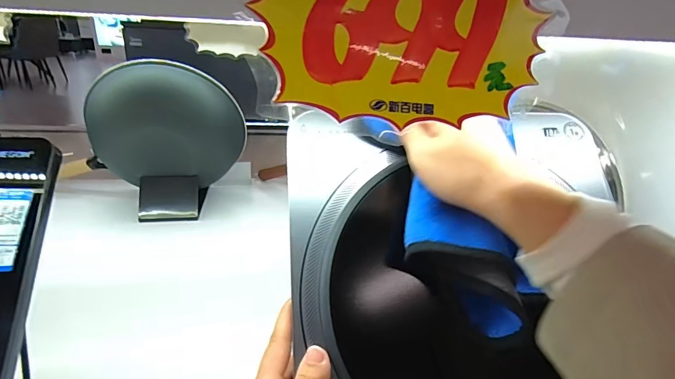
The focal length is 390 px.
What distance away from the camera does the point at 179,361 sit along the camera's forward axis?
52.9cm

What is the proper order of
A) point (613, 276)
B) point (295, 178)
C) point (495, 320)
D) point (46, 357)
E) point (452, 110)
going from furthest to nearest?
1. point (46, 357)
2. point (295, 178)
3. point (495, 320)
4. point (452, 110)
5. point (613, 276)

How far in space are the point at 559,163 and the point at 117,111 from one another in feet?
2.442

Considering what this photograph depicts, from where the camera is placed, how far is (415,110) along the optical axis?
243mm

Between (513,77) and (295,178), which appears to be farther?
(295,178)

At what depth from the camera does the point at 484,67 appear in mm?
248

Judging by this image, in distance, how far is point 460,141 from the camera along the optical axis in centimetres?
27.5

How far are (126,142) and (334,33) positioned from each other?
27.24 inches

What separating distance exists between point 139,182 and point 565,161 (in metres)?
0.782

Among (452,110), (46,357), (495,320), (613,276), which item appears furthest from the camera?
(46,357)

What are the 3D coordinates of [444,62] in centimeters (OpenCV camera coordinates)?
(6.7, -7.9, 24.3)

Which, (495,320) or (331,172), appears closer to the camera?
(495,320)

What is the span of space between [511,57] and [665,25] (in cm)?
24.4

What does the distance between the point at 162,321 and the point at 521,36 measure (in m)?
0.533

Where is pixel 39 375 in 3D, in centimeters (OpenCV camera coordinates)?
(-30.5, 19.0, 39.8)

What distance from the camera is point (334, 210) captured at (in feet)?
1.062

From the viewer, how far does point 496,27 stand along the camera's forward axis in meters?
0.243

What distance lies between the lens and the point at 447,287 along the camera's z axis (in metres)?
0.299

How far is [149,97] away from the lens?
2.468 feet

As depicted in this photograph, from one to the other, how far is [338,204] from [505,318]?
0.152 meters

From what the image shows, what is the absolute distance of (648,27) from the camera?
1.254ft

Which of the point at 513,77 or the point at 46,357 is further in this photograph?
the point at 46,357

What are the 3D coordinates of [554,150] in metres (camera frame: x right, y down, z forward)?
(0.207, -0.037, 0.371)
